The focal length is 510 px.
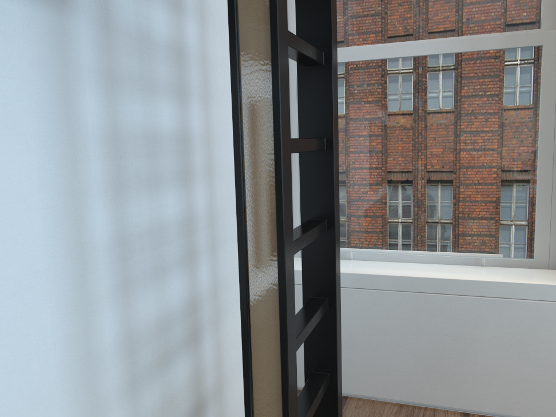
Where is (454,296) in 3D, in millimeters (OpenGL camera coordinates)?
(853, -423, -2457)

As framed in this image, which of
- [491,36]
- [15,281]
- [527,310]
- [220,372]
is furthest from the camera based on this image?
[491,36]

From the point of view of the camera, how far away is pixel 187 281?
1.83m

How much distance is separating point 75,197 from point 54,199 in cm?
7

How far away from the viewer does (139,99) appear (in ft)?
5.04

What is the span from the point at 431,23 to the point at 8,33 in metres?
2.19

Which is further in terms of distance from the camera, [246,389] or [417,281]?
[417,281]

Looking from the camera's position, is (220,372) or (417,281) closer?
(220,372)

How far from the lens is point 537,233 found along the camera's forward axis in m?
2.60

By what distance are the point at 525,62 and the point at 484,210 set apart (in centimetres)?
76

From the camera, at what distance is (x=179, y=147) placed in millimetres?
1766

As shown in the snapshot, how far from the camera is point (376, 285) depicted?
2573 mm

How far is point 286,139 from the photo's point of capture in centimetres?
118

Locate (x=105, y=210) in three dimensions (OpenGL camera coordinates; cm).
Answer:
(-47, 0, -139)

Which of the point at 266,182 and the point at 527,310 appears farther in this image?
the point at 527,310

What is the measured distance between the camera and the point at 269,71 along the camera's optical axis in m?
1.14

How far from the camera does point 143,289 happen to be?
1566mm

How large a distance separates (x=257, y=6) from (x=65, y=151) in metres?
0.58

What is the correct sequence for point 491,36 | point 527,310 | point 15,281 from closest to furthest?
1. point 15,281
2. point 527,310
3. point 491,36

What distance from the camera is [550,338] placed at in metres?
2.34

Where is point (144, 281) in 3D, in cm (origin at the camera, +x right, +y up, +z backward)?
(-42, -23, -157)

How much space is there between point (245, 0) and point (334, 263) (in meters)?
0.89

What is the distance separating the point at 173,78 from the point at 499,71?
1.71 m
